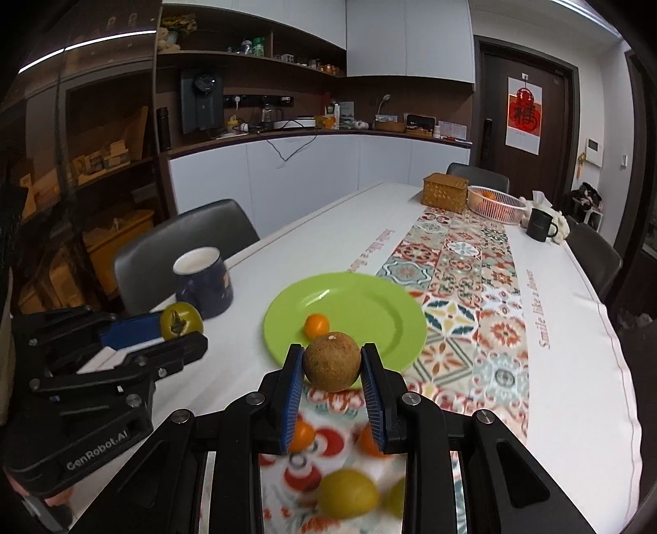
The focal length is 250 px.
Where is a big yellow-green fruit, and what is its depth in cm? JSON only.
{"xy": [348, 493], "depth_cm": 14.0}
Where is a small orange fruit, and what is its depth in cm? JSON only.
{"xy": [315, 327], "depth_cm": 31.2}
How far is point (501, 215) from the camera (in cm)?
72.8
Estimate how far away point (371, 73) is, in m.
1.462
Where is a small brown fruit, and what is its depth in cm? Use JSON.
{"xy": [331, 360], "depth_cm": 10.3}
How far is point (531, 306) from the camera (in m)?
0.378
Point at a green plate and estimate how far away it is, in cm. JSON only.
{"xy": [373, 310], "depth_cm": 37.2}
